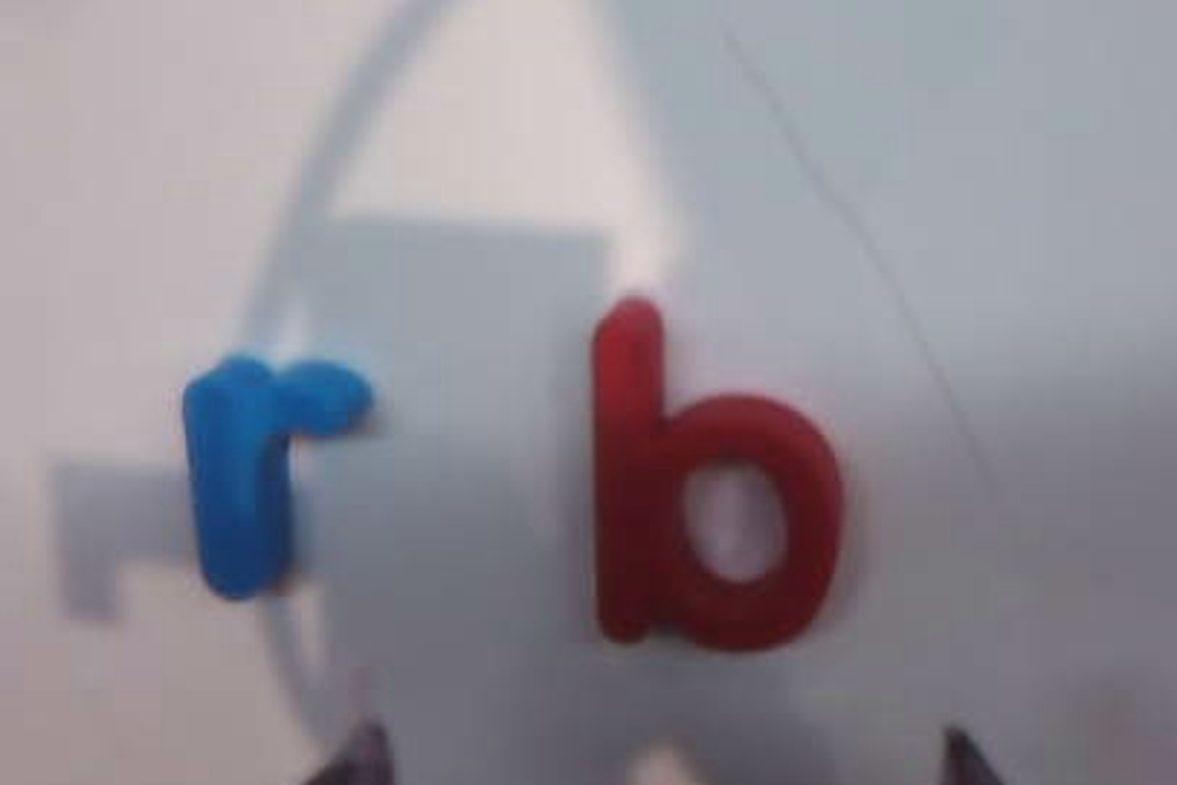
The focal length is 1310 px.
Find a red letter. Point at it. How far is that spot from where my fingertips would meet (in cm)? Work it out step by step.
Where the fingertips would meet: at (658, 757), depth ≈ 9.6 cm
Red letter: at (653, 574), depth ≈ 12.5 cm
Ahead = object depth − fingertip depth = 12.5 − 9.6 = 2.9 cm
Right of the fingertips ≈ -0.3 cm
Down from the fingertips ≈ -0.6 cm
Distance = √(ahead² + right² + down²) = √(2.9² + (-0.3)² + (-0.6)²) = 3.0 cm
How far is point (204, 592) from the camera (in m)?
0.139
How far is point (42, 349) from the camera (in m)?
0.135
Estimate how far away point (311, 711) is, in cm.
14.0
